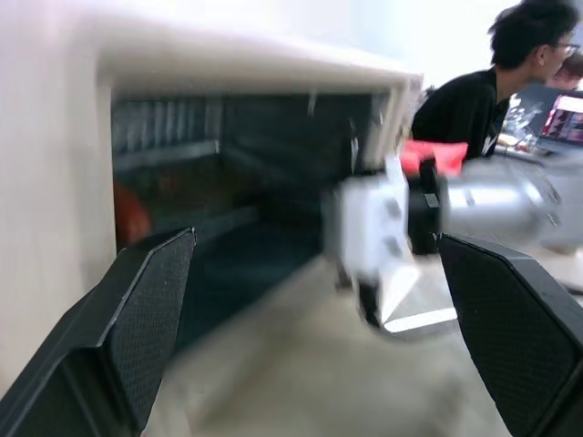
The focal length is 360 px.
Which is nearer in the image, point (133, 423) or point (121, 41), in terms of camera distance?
point (133, 423)

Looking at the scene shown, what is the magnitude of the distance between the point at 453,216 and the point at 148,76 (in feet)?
0.59

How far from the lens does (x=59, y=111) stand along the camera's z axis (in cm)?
10.0

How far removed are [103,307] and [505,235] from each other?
0.741ft

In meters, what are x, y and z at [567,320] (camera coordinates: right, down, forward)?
(0.047, 0.017, 0.060)

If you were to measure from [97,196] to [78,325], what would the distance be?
6.8cm

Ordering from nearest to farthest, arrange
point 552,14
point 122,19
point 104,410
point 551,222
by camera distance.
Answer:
point 104,410, point 122,19, point 551,222, point 552,14

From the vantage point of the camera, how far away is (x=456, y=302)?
0.09 metres

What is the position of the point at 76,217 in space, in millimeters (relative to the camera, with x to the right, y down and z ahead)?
(-69, -1, 114)

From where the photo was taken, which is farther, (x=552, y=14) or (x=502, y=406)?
(x=552, y=14)

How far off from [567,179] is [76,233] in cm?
24.8

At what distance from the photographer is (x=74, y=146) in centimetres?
10.6

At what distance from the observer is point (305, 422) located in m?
0.22

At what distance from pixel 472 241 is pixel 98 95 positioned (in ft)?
0.37

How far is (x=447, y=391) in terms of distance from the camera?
24.8 centimetres

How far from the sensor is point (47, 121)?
0.10 m

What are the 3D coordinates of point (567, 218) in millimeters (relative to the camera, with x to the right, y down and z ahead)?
(164, -1, 211)

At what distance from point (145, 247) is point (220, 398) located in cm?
18.2

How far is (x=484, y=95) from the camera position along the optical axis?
3.295 feet

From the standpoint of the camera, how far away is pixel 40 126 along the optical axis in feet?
0.33

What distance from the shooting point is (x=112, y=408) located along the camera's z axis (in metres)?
0.06

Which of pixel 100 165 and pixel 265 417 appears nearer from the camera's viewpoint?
pixel 100 165

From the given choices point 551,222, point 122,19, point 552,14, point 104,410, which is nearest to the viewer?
point 104,410
